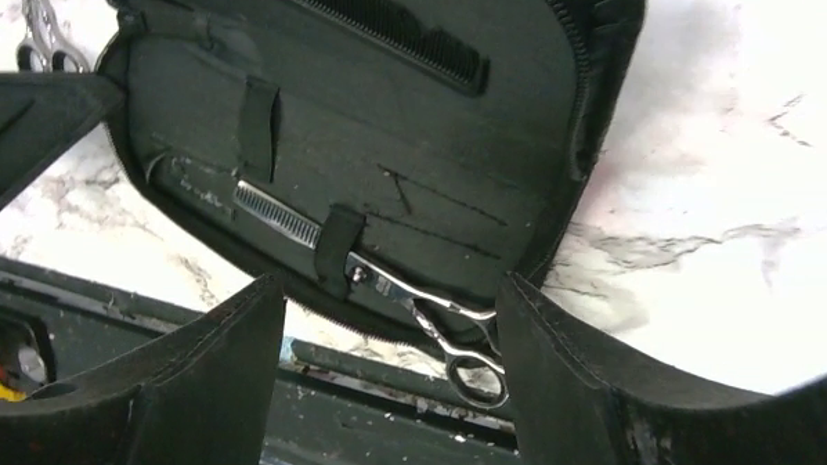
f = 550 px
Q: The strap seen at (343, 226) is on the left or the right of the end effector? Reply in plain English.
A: Left, I think.
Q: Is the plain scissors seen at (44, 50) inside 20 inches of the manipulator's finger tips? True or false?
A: true
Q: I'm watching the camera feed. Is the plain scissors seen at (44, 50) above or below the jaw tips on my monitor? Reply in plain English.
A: The plain scissors seen at (44, 50) appears above the jaw tips in the photo.
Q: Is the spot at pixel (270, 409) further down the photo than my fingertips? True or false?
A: True.
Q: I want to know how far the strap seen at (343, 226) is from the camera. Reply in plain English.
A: About 8.9 inches.
